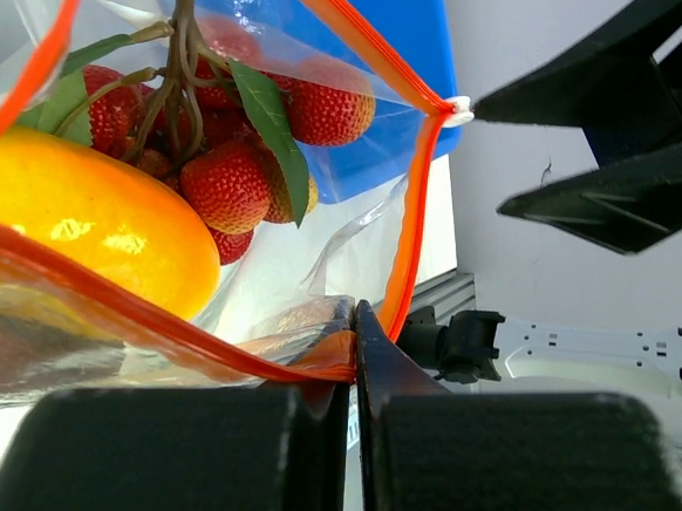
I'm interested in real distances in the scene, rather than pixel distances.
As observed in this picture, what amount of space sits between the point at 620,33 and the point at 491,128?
0.649 m

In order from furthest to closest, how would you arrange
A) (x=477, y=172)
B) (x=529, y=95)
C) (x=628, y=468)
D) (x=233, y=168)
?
1. (x=477, y=172)
2. (x=529, y=95)
3. (x=233, y=168)
4. (x=628, y=468)

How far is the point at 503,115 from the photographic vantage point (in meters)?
0.236

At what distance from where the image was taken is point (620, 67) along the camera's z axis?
0.709 ft

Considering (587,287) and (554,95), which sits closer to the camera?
(554,95)

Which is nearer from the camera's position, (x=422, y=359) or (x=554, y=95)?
(x=554, y=95)

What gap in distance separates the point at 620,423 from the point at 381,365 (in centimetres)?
6.2

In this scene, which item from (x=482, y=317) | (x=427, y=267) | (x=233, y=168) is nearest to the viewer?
(x=233, y=168)

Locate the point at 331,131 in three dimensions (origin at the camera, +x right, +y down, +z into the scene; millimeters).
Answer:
(-4, -54, 201)

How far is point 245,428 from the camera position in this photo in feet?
0.108

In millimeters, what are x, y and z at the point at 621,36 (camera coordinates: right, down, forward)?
(129, -100, 203)

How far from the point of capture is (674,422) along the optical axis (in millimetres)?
706

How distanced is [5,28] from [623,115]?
0.347 m

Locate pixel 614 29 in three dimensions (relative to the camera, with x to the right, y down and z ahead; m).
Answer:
(0.128, -0.106, 0.208)

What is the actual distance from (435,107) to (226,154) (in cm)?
9.0

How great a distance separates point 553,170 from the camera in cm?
77.8

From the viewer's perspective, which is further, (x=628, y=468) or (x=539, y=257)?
(x=539, y=257)

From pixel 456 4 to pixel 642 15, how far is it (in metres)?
0.714

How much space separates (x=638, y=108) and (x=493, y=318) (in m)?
0.371

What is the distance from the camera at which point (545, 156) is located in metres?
0.781

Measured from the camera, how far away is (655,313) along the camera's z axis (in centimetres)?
72.8

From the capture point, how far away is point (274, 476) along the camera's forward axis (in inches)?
1.29

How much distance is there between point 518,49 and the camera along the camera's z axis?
0.774 m
